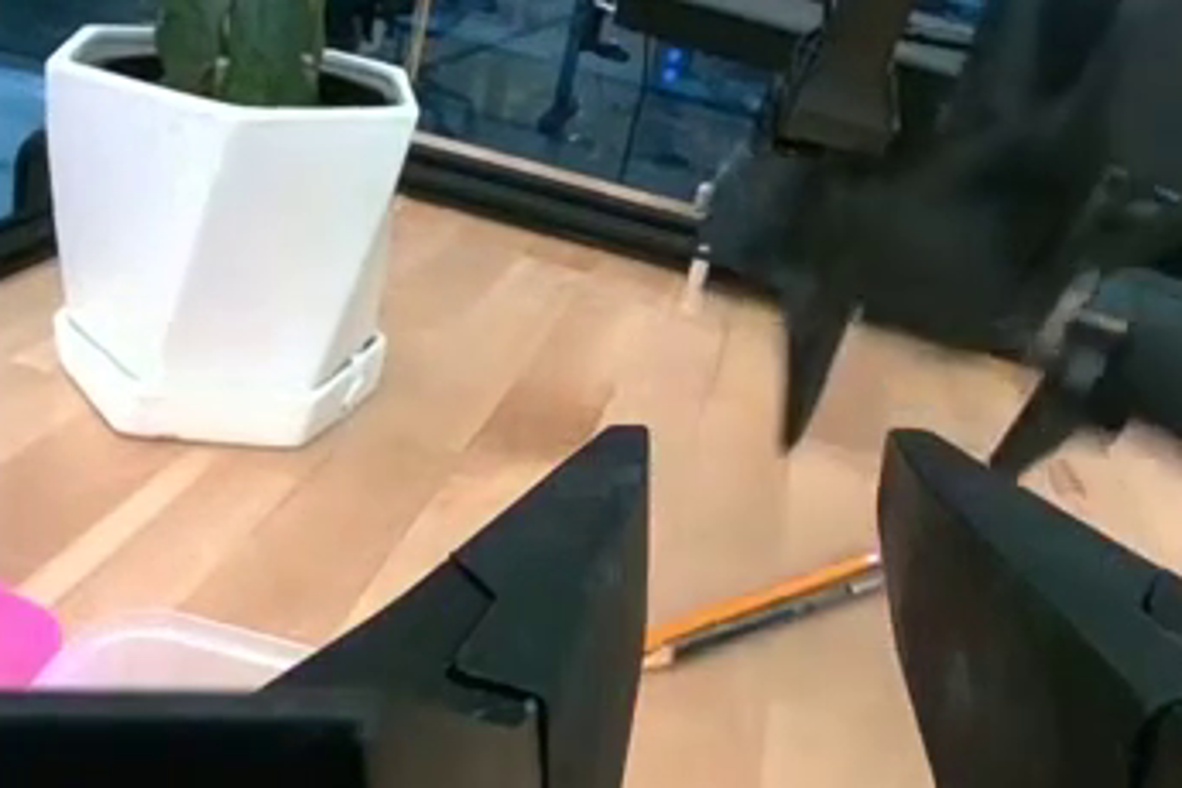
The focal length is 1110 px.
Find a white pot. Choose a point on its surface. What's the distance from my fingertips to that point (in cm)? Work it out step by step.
Where the fingertips would meet: pixel (775, 486), depth: about 11.0 cm
White pot: pixel (224, 200), depth: about 38.6 cm
Ahead = object depth - fingertip depth = 38.6 - 11.0 = 27.6 cm
Right of the fingertips: about -16.6 cm
Down from the fingertips: about -5.1 cm
Straight-line distance = sqrt(ahead^2 + right^2 + down^2) = sqrt(27.6^2 + (-16.6)^2 + (-5.1)^2) = 32.6 cm
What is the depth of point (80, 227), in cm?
41.1
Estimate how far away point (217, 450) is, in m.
0.430
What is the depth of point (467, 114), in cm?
355.1
